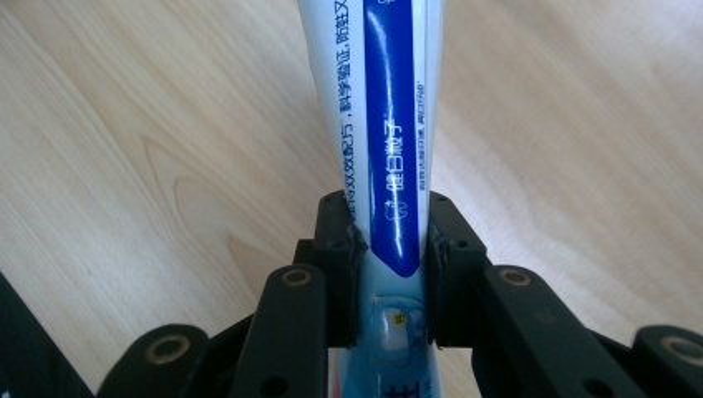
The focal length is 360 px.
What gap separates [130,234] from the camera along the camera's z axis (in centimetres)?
18.9

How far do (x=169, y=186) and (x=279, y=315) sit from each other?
0.158m

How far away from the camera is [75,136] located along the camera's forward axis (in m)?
0.195

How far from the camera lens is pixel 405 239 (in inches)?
3.19

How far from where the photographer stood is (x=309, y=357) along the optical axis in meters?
0.051

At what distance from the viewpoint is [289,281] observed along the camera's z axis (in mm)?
71

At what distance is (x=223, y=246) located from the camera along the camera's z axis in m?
0.188

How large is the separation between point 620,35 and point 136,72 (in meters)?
0.269

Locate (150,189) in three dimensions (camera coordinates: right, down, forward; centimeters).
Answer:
(-10.7, -0.5, 19.1)

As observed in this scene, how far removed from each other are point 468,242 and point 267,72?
161 millimetres

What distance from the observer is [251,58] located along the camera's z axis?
0.199 metres

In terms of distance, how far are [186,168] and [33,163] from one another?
0.275 feet

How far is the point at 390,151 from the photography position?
77mm

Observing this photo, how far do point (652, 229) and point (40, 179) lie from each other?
0.325 meters

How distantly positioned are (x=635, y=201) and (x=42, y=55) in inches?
13.12

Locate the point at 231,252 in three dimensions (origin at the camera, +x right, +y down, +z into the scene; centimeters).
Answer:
(-6.2, 2.8, 18.7)

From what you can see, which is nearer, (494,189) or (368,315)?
(368,315)

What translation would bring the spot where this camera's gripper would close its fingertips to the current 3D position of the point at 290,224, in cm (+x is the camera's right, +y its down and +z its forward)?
(-4.0, 0.7, 7.6)

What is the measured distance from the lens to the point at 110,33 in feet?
0.663

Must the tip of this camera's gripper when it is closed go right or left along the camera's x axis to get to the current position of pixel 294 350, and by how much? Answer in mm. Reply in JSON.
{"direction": "left", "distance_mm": 17}

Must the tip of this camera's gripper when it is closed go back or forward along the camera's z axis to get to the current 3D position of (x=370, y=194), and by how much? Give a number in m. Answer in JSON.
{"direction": "back", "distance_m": 0.032}

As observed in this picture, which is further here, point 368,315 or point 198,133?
point 198,133

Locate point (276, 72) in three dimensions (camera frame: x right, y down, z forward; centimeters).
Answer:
(-4.1, -6.9, 19.8)

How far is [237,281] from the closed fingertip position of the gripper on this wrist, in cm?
10.6
